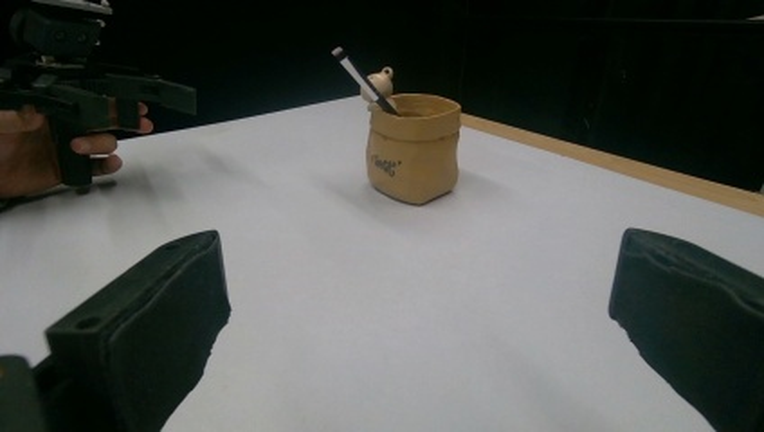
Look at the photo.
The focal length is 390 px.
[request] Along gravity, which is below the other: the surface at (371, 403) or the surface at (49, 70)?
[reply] the surface at (371, 403)
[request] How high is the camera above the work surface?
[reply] around 15.6 centimeters
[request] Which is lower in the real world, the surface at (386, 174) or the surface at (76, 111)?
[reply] the surface at (386, 174)
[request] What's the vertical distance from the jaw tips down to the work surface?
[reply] around 9.4 centimeters
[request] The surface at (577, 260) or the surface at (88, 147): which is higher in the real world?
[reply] the surface at (88, 147)
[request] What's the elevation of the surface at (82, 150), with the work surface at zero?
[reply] around 4.4 centimeters
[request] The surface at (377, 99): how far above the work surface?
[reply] around 8.4 centimeters
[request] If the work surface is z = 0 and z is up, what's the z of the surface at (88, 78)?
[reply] around 10.3 centimeters
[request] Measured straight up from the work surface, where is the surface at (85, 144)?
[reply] around 4.8 centimeters
